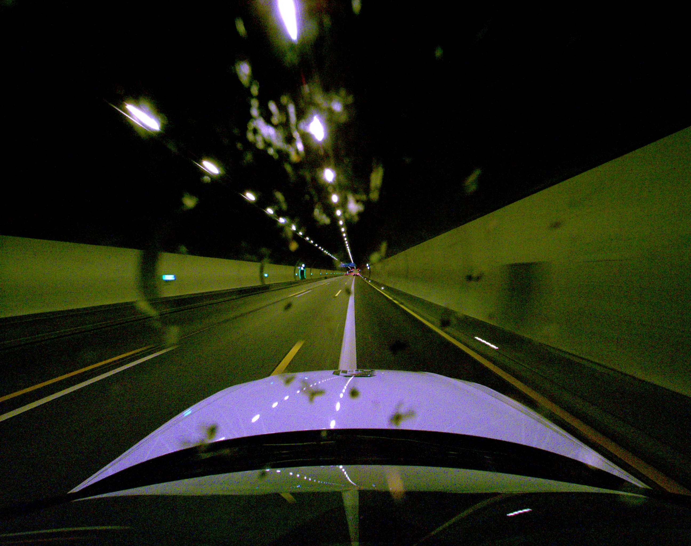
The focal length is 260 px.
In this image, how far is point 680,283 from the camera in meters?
3.09

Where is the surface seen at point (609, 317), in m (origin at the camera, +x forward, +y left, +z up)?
(3.85, -3.85, -0.68)

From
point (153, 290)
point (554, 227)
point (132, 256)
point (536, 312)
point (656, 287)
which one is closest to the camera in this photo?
point (656, 287)

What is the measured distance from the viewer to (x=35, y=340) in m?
6.03

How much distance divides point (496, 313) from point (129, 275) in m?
18.4

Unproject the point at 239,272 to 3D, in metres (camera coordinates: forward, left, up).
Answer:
(29.14, 12.51, -0.06)

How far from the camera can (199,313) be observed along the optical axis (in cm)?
1017

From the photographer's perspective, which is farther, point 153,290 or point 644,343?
point 153,290

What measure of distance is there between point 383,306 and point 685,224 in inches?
367

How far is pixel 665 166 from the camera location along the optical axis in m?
3.14

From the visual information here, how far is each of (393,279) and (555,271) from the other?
2024 centimetres

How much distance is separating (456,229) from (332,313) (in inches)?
215

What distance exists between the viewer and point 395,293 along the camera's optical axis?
1806cm

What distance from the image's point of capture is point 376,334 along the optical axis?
20.8 feet

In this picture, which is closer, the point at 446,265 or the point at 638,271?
the point at 638,271

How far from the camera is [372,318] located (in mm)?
8499

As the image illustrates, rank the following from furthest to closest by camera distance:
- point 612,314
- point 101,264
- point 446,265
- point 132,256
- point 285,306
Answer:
point 132,256 > point 101,264 > point 285,306 > point 446,265 > point 612,314

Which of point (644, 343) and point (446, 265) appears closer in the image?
point (644, 343)

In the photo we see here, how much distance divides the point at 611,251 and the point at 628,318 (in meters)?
1.00

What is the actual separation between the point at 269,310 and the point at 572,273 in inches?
370

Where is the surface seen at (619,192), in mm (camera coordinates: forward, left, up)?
(3722, -3868, 1128)

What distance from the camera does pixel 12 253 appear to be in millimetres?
9758

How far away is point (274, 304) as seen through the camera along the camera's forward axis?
42.4 ft
